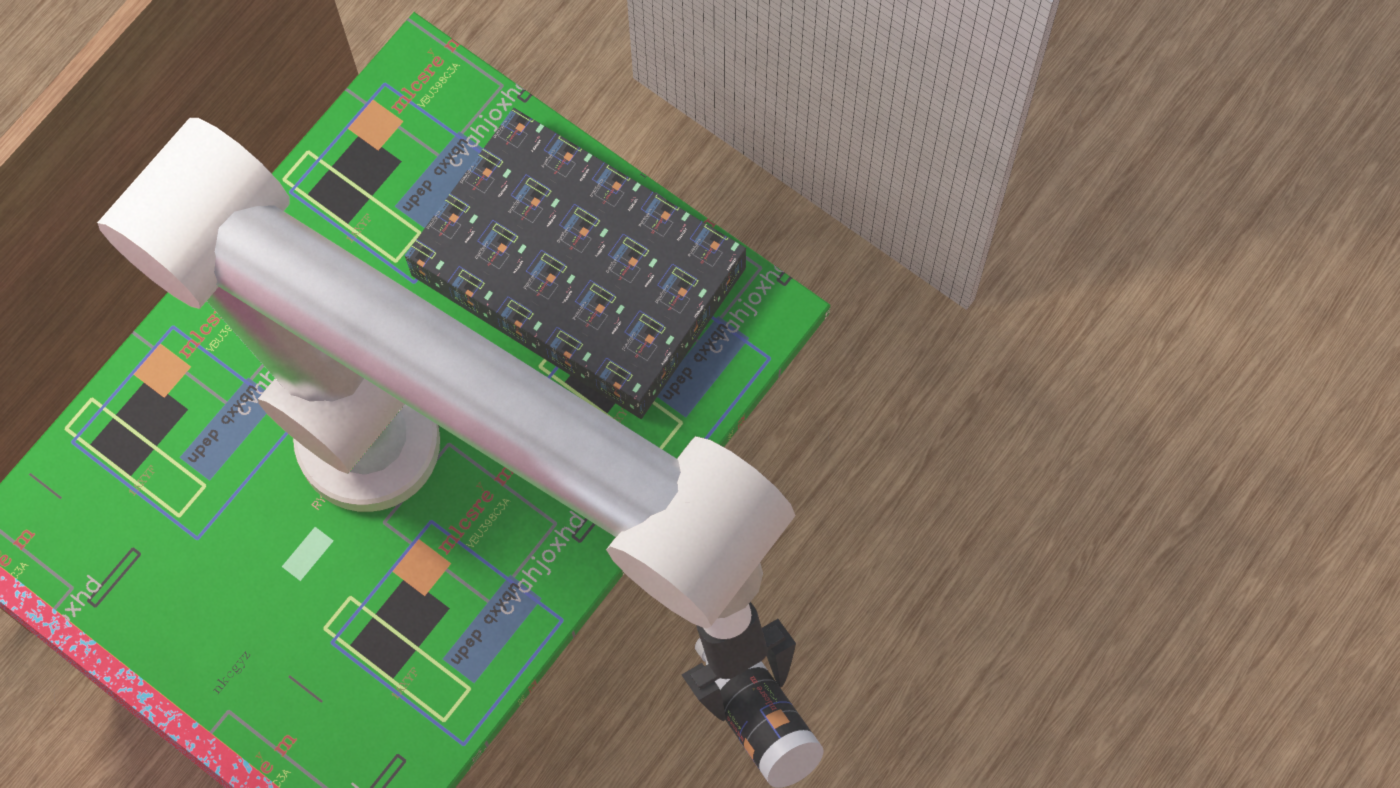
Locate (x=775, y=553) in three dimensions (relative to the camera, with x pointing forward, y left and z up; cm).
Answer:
(326.4, -9.9, -21.0)

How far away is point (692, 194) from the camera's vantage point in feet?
11.223

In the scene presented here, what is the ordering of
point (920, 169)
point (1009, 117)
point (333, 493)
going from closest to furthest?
1. point (333, 493)
2. point (1009, 117)
3. point (920, 169)

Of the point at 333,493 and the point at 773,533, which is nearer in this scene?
the point at 773,533

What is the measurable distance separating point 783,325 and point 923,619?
81.7 cm

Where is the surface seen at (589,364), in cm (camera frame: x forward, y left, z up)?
(245.8, 10.9, 2.9)

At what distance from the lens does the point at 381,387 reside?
2066mm

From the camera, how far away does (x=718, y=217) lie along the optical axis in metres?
3.410

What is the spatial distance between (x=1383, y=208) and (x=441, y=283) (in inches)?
59.28

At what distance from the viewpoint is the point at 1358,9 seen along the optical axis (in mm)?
3499

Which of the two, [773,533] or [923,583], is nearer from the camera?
[773,533]

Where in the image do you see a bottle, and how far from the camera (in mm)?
(768,725), 2241 mm

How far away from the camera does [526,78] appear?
3.476 metres

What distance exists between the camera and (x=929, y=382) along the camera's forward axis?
10.940 feet

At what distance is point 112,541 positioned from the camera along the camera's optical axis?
2469mm

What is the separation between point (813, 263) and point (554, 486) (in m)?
1.391

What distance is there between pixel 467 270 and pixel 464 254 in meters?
0.018

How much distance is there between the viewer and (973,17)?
2.637m
